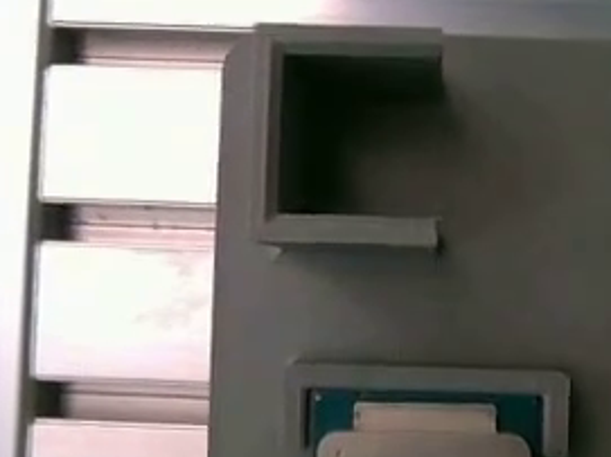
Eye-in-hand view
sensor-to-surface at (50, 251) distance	21.0 centimeters.
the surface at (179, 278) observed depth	20.6 centimeters.
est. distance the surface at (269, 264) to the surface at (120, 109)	5.0 centimeters.
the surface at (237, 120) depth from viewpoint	19.9 centimeters.
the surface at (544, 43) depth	19.1 centimeters.
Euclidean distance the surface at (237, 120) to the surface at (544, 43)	6.9 centimeters.
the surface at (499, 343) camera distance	18.9 centimeters.
